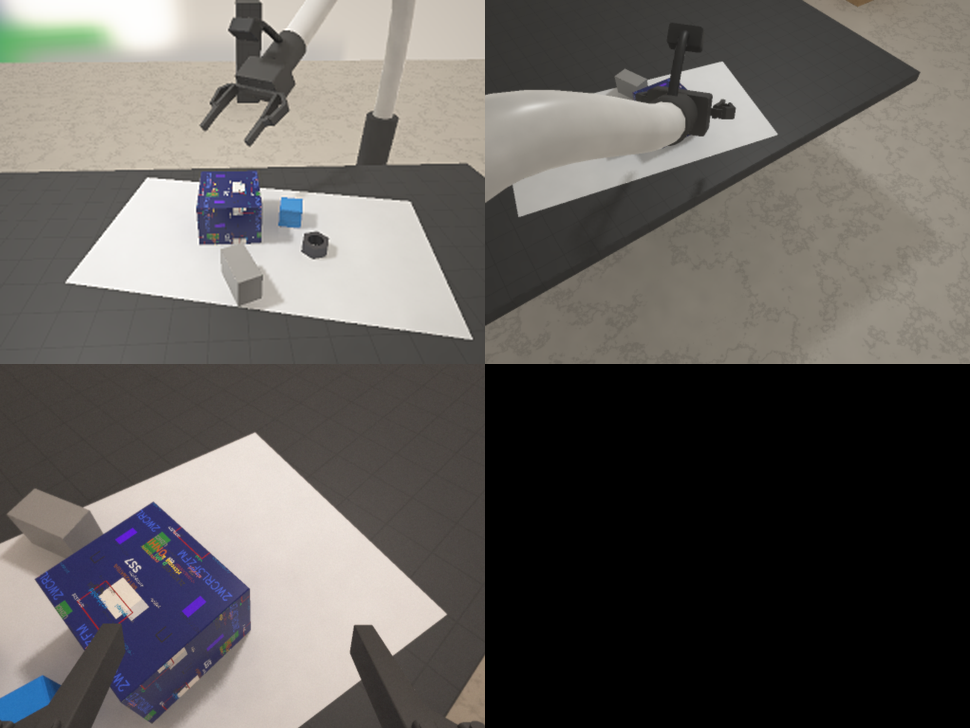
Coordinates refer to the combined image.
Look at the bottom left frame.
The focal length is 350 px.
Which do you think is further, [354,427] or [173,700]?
[354,427]

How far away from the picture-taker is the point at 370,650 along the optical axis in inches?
5.53

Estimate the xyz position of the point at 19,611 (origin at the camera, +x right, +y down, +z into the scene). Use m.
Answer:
(-0.195, 0.057, 0.309)

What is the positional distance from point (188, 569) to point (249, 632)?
0.086 metres

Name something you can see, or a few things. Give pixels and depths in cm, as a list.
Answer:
- box [153, 605]: 22.8 cm
- block [54, 523]: 30.5 cm

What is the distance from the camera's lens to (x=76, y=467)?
0.413 metres

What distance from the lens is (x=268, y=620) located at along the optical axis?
299 millimetres

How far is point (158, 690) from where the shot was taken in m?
0.224

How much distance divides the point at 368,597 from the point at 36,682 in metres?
0.261

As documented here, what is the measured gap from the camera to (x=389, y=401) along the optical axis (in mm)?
469

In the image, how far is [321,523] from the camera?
1.165 feet

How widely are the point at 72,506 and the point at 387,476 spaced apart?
0.323 metres

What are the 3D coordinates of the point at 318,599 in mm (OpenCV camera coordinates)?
(66, 46, 308)

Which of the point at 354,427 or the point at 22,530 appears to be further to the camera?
the point at 354,427

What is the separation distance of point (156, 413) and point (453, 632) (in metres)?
0.418

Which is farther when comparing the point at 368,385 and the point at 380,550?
the point at 368,385

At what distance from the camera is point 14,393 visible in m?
0.505

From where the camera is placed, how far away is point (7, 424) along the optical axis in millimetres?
462
